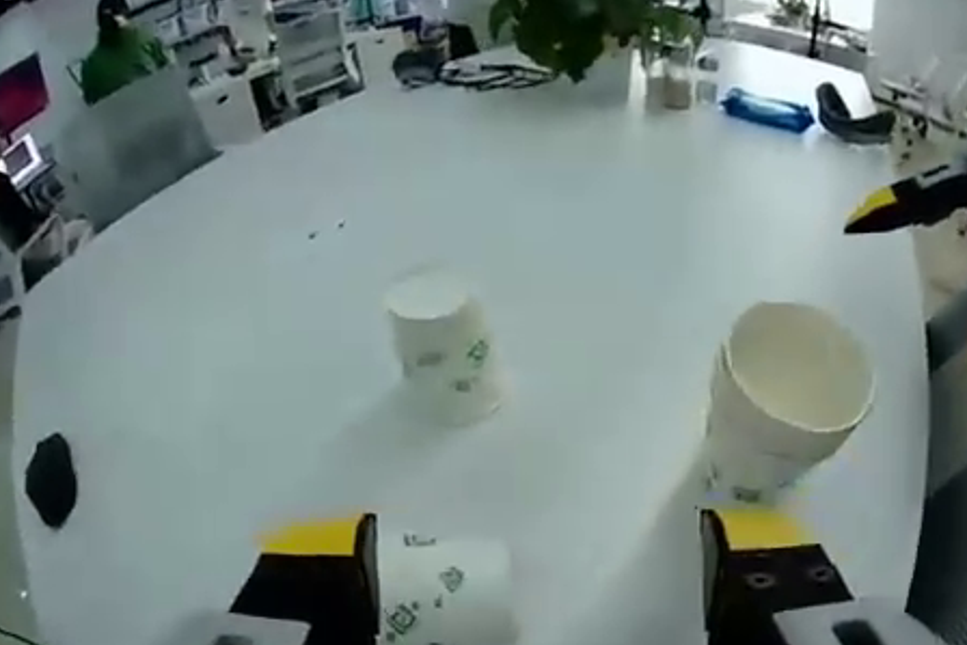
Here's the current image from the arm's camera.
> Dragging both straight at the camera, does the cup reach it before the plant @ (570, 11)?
Yes.
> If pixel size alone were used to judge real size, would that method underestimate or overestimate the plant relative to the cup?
Underestimate.
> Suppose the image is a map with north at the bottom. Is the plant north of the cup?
No.
